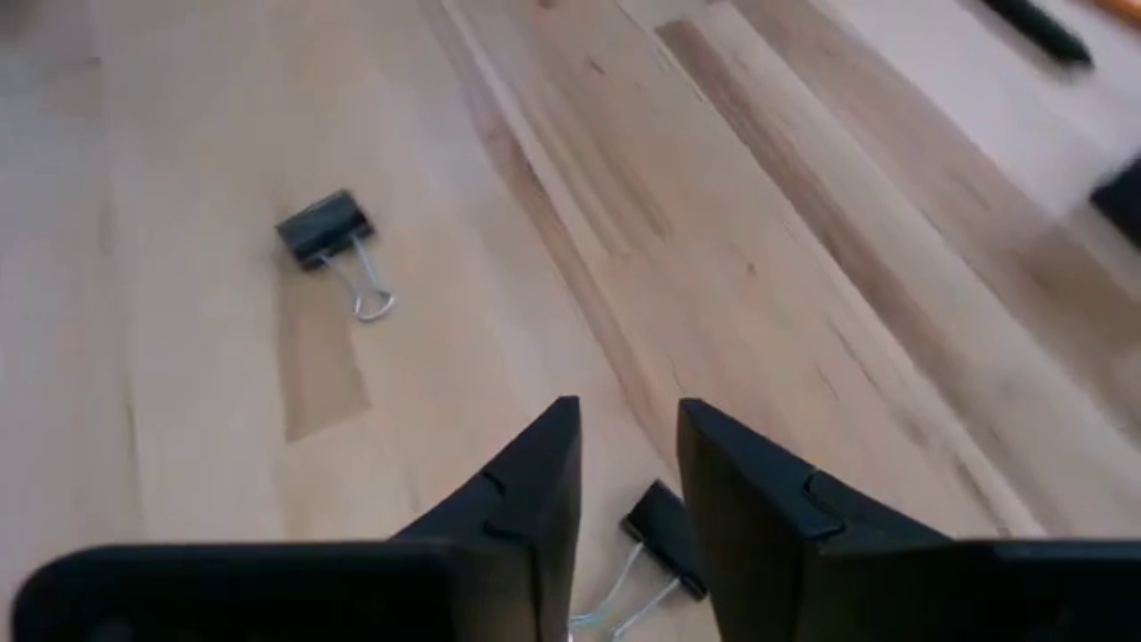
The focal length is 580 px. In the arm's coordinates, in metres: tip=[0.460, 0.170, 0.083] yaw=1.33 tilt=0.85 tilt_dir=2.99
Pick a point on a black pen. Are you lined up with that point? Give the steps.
Black pen: at (1067, 47)
Spot straight below the gripper: (640, 501)
Gap right in the image ≈ 0.202 m
Gap up in the image ≈ 0.198 m
Image right, in the arm's axes = (cos(yaw), sin(yaw)) = (cos(1.33), sin(1.33)) = (0.238, 0.971)
Image up, in the arm's axes = (-sin(yaw), cos(yaw)) = (-0.971, 0.238)
Move = gap right × image right + gap up × image up = 0.202 × (0.238, 0.971) + 0.198 × (-0.971, 0.238) = (-0.144, 0.243) m
Goal = tip + move = (0.460, 0.170) + (-0.144, 0.243) = (0.316, 0.413) m
Distance to move = √((-0.144)² + 0.243²) = 0.282 m
Lined up (within 0.02 m)? 0.282 ≥ 0.02, so no
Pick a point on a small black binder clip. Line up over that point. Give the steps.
Small black binder clip: at (330, 225)
Spot straight below the gripper: (640, 501)
Gap right in the image ≈ -0.119 m
Gap up in the image ≈ 0.107 m
Image right, in the arm's axes = (cos(yaw), sin(yaw)) = (cos(1.33), sin(1.33)) = (0.238, 0.971)
Image up, in the arm's axes = (-sin(yaw), cos(yaw)) = (-0.971, 0.238)
Move = gap right × image right + gap up × image up = -0.119 × (0.238, 0.971) + 0.107 × (-0.971, 0.238) = (-0.132, -0.090) m
Goal = tip + move = (0.460, 0.170) + (-0.132, -0.090) = (0.328, 0.080) m
Distance to move = √((-0.132)² + (-0.090)²) = 0.160 m
Lined up before the move (within 0.02 m)? 0.160 ≥ 0.02, so no
